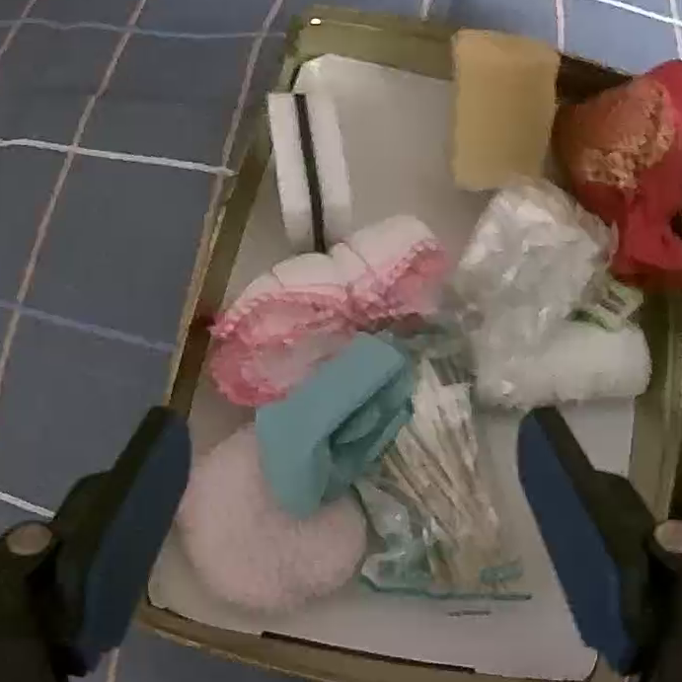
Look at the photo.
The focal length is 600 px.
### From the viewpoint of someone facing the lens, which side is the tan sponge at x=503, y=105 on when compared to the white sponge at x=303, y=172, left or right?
Left.

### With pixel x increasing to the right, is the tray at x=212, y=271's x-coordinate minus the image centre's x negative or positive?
Negative.

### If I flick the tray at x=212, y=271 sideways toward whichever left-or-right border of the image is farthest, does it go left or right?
Right.

